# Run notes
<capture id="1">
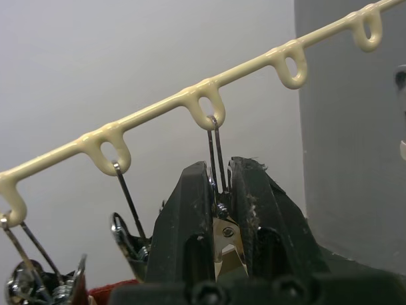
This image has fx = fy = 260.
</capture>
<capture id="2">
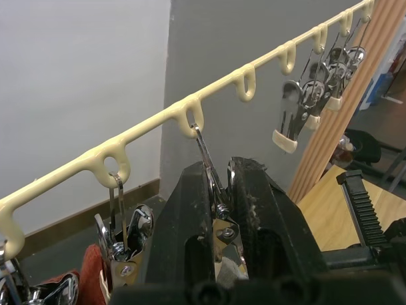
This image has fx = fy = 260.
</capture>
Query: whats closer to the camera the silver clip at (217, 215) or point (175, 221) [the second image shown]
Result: That's point (175, 221).
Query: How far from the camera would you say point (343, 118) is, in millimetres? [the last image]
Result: About 414 millimetres.
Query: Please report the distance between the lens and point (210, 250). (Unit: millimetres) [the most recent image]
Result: 65 millimetres or so.
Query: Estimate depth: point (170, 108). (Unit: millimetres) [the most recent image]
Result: Depth: 108 millimetres.
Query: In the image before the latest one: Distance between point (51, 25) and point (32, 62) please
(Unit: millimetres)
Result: About 103 millimetres, straight-line.
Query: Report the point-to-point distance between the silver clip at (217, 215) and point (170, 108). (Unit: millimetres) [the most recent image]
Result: I'd say 46 millimetres.
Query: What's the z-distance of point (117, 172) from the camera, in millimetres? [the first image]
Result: Depth: 118 millimetres.
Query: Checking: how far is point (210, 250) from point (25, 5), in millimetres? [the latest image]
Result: 786 millimetres
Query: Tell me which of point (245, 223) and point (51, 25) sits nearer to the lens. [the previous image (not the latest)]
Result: Point (245, 223) is the nearer one.
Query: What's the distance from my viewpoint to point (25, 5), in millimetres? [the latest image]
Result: Somewhere near 615 millimetres.
